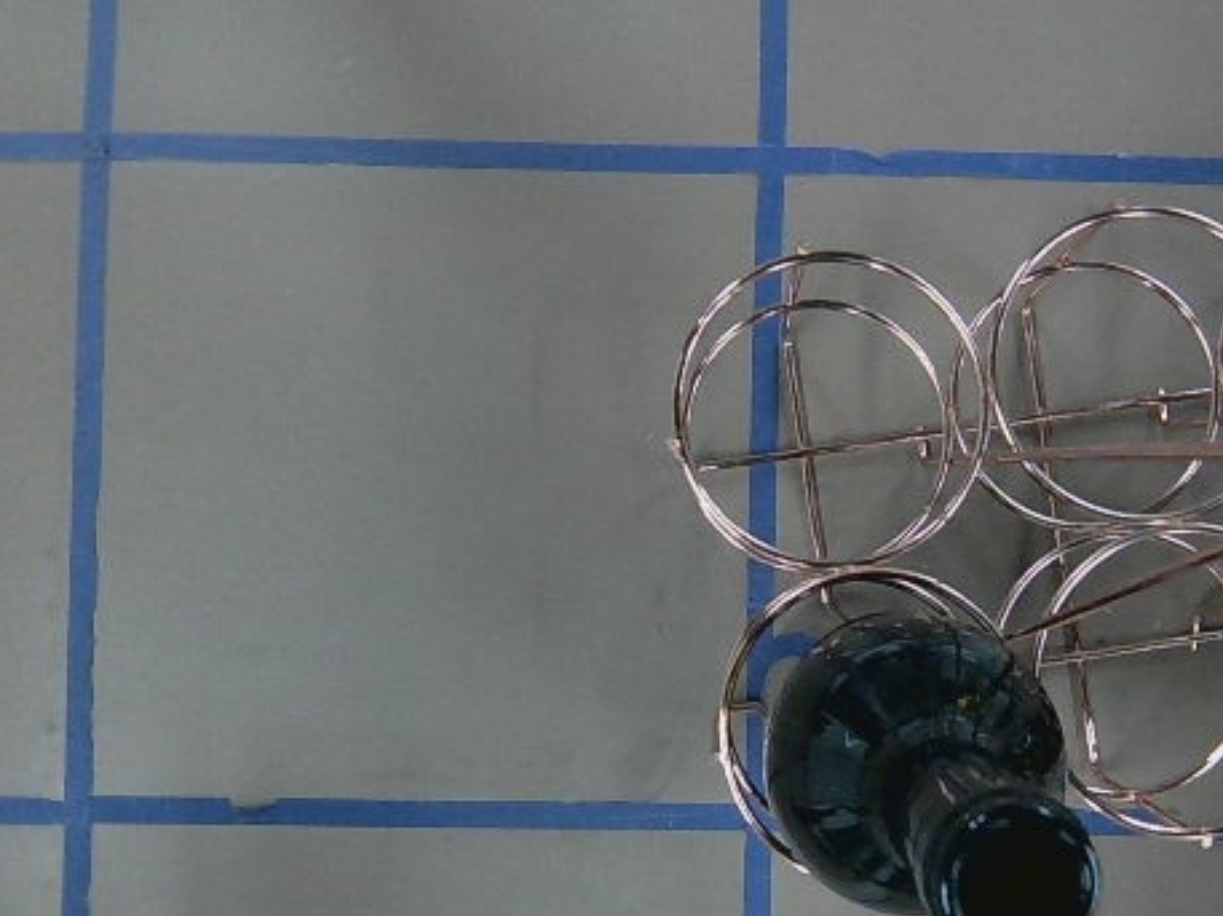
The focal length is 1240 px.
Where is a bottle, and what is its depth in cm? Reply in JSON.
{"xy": [913, 751], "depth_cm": 25.4}
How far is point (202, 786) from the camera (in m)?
0.44
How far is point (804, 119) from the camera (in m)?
0.45
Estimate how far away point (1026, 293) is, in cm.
45.2
